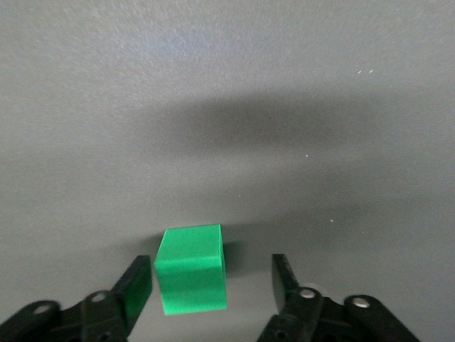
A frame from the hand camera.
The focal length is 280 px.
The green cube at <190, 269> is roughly 0.035 meters across.
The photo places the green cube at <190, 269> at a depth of 0.139 meters.
